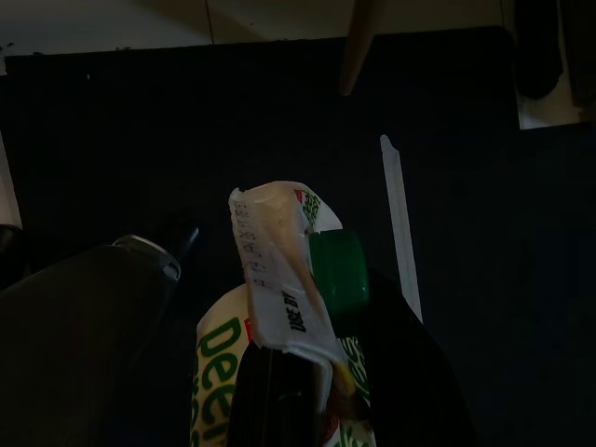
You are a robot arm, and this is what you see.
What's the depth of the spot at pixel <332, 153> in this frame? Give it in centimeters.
68.7
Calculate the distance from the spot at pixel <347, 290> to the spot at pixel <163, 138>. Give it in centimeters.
64.0
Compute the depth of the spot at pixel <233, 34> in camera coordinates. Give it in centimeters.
66.4
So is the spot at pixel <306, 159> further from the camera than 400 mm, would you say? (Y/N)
Y
